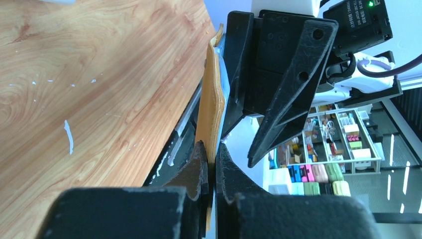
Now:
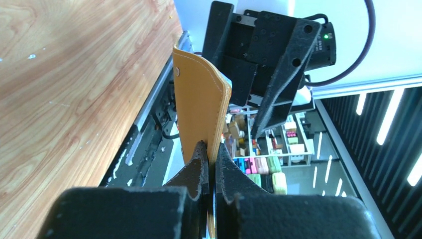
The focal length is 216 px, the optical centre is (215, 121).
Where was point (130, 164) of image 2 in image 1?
[171, 164]
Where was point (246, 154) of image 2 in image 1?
[301, 161]
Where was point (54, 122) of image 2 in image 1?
[109, 129]
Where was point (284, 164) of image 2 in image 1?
[347, 171]
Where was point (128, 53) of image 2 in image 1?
[168, 70]
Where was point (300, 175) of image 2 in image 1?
[368, 184]
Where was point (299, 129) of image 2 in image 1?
[363, 132]
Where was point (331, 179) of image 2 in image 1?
[411, 190]
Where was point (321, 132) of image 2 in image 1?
[392, 135]
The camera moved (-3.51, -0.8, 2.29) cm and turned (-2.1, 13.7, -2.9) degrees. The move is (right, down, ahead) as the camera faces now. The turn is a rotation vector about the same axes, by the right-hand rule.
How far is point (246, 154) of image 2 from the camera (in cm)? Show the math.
Same point in image 1: (301, 161)
Lens distortion: small
With the camera's turn undone = (301, 161) rotated by (2.1, -13.7, 2.9) degrees = (243, 153)
Disparity in x = 243 - 246 = -3 px, too small to triangulate
Estimated depth ≈ 464.6 cm
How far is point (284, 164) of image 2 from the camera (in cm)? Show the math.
Same point in image 1: (347, 171)
Lens distortion: small
With the camera's turn undone = (347, 171) rotated by (2.1, -13.7, 2.9) degrees = (281, 163)
Disparity in x = 281 - 284 = -3 px, too small to triangulate
Estimated depth ≈ 449.7 cm
